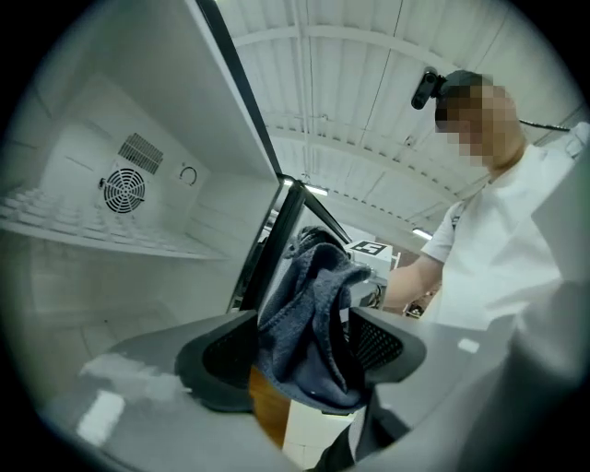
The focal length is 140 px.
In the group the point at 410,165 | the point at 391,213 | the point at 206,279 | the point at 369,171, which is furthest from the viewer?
the point at 391,213

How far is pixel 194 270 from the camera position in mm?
281

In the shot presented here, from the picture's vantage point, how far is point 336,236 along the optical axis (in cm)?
49.3

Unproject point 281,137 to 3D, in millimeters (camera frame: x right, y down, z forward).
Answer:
(-316, -1721, 2016)

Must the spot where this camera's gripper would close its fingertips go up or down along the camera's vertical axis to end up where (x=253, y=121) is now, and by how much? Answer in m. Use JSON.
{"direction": "up", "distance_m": 0.211}

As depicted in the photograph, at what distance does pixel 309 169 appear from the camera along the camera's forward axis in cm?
285.9

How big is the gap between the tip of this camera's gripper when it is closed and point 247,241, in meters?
0.22

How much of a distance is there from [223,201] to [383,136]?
2157 millimetres

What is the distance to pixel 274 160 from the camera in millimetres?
242

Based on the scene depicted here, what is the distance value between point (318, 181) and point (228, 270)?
334.2 centimetres

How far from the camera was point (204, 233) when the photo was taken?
0.964 feet

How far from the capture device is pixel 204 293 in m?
0.27

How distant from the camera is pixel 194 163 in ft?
0.87

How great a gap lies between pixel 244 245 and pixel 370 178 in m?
2.76

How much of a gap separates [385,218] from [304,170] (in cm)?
230.4

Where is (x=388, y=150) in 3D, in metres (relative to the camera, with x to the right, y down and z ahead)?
(1.275, -1.298, 1.611)

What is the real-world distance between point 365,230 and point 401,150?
2302 millimetres

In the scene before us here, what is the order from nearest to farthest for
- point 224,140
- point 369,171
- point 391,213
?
point 224,140, point 369,171, point 391,213

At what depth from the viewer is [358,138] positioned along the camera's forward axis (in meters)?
1.67

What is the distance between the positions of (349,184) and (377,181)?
2.138 ft

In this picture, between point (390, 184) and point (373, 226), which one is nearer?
point (390, 184)

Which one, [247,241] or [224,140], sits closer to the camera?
[224,140]

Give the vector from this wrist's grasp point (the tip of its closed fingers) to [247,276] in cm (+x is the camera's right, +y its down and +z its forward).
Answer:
(-12.5, 2.6, 18.1)

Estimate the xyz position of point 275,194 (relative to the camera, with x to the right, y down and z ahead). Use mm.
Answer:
(-57, -102, 302)

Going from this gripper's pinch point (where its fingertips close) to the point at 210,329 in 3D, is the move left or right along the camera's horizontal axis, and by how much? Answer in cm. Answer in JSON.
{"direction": "left", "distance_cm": 4.9}

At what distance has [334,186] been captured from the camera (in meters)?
3.15

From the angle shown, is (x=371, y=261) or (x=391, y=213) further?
(x=391, y=213)
